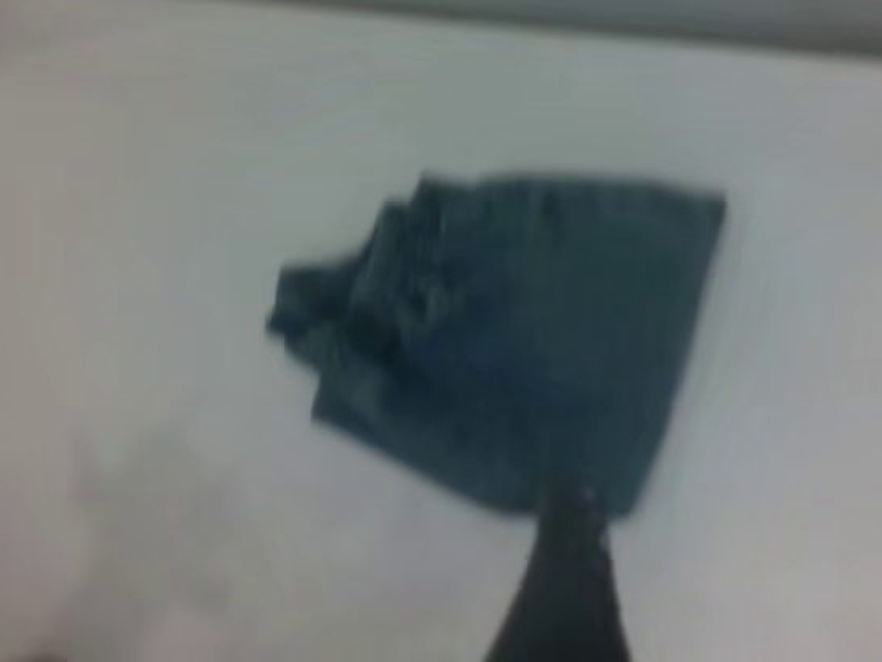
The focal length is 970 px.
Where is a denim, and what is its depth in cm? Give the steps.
Position in the image: (499, 342)
Endpoints: (439, 482), (519, 179)
Span in pixels = sqrt((519 - 439)^2 + (482 - 179)^2) = 313 px
Physical span: about 22.4 cm
Depth = focal length * physical span / span in pixels = 970 * 22.4 / 313 = 69.4 cm
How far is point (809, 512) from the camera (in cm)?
56.4
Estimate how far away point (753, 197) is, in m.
0.648
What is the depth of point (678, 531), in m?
0.588
